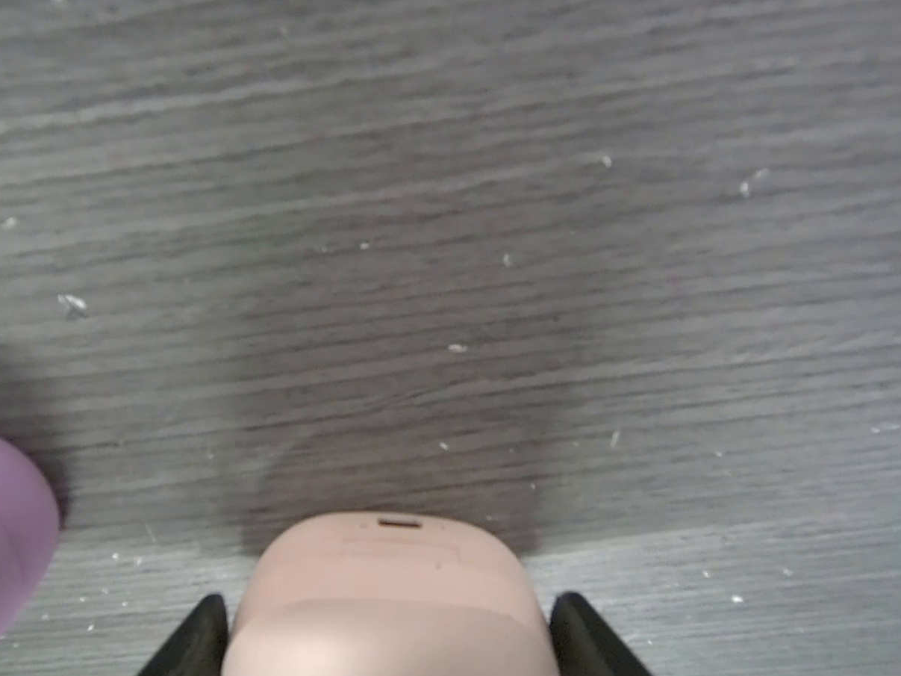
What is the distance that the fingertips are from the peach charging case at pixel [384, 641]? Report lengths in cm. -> 1.4
